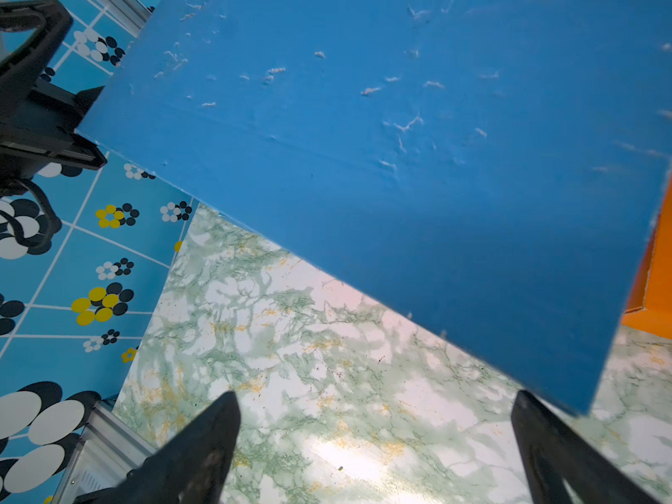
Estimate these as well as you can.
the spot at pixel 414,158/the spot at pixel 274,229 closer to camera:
The spot at pixel 414,158.
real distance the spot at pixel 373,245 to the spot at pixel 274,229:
4.6 cm.
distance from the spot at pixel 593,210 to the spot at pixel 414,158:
5.8 cm.
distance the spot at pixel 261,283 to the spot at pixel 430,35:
50.4 cm.
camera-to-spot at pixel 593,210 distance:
7.4 cm.
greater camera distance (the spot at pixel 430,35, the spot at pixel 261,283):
The spot at pixel 261,283.
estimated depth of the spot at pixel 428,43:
11.2 cm.
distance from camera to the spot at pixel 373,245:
10.2 cm.
